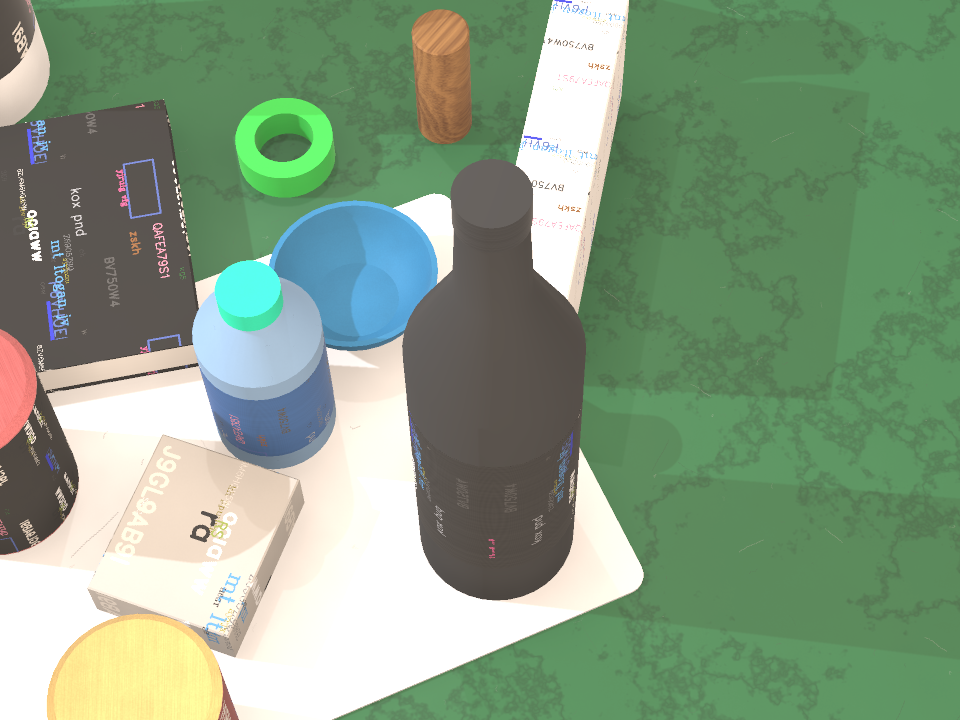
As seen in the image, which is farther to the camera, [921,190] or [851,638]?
[921,190]

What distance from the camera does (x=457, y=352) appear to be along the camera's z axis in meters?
0.791

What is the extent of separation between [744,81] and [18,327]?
0.419m

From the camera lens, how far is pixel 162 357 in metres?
1.025

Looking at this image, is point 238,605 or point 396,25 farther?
point 396,25

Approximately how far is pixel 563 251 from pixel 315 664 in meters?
0.231

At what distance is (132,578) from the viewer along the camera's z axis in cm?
95.0

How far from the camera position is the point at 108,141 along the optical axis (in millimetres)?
1076

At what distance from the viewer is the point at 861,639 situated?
0.963m

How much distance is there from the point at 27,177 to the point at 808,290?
1.371ft

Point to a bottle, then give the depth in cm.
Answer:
[494, 398], 80.0 cm

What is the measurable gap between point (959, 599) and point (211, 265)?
422 mm

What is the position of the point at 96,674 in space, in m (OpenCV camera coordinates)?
(-0.161, 0.132, 0.842)

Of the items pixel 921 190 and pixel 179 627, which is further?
pixel 921 190

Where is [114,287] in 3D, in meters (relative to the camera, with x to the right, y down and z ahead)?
(-0.188, -0.037, 1.033)

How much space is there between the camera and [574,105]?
3.302 ft

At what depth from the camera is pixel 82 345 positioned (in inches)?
40.02

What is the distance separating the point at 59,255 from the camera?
1042 mm
